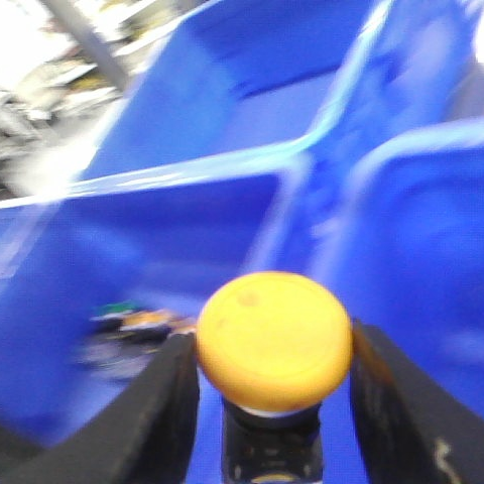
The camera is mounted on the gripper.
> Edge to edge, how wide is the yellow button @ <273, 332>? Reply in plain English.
The real width of the yellow button @ <273, 332> is roughly 3.3 cm.
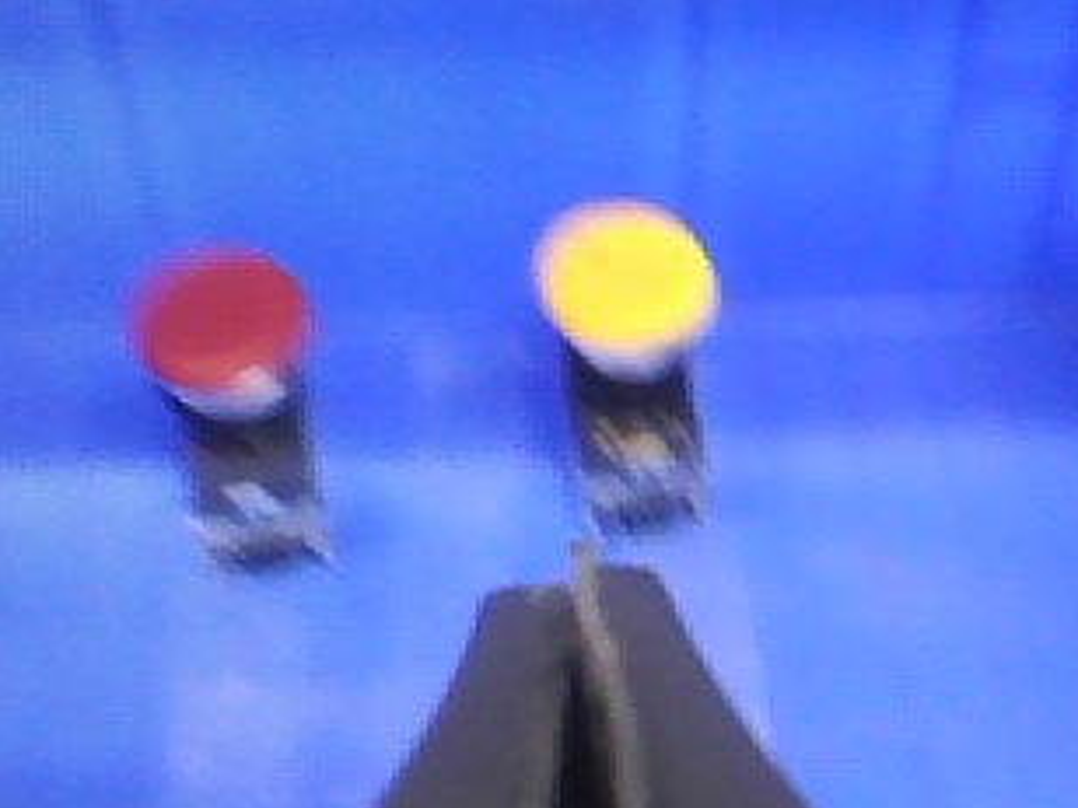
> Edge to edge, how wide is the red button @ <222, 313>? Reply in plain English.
The real width of the red button @ <222, 313> is roughly 3.7 cm.
